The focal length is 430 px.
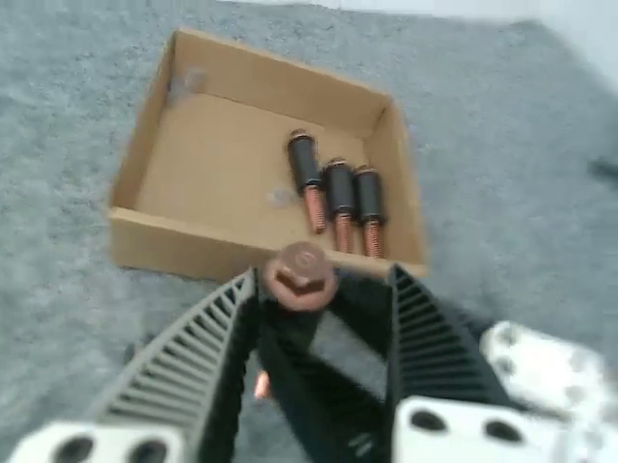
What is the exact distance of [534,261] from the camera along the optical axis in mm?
350

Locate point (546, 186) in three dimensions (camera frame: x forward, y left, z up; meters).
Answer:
(0.422, -0.231, 0.045)

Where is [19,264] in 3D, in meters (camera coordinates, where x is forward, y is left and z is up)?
(0.213, 0.140, -0.015)

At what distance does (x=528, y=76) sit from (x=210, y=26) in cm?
40.3

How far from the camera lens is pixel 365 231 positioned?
29.2 cm

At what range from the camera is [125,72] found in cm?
32.6

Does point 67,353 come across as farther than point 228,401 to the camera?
Yes

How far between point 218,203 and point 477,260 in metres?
0.20

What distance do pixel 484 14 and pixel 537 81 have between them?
117 millimetres

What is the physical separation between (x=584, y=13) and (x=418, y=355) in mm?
727

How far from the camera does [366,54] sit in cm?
46.7

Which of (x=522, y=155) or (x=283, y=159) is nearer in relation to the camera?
(x=283, y=159)

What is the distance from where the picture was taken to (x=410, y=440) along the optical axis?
0.227ft

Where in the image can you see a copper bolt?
(301, 273)

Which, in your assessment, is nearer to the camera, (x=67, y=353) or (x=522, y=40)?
(x=67, y=353)

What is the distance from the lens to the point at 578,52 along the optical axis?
0.64 meters

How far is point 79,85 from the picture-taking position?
30.4 centimetres

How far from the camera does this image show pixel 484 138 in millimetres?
441
